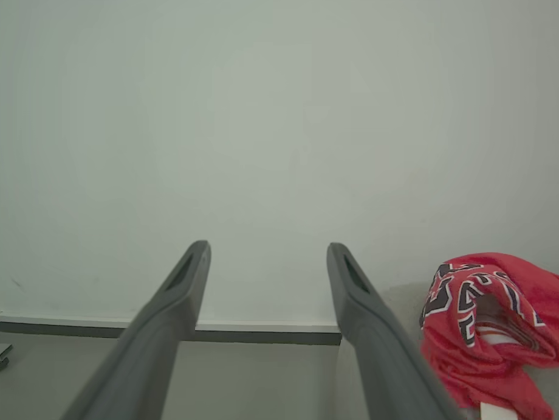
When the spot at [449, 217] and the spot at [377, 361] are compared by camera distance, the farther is the spot at [449, 217].
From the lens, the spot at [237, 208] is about 65 centimeters away.
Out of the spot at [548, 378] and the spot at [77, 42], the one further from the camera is the spot at [77, 42].
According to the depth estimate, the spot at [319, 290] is 70 centimeters from the camera.
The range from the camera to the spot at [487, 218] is 61 centimeters.
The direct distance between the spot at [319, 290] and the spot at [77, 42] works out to 71 centimeters.
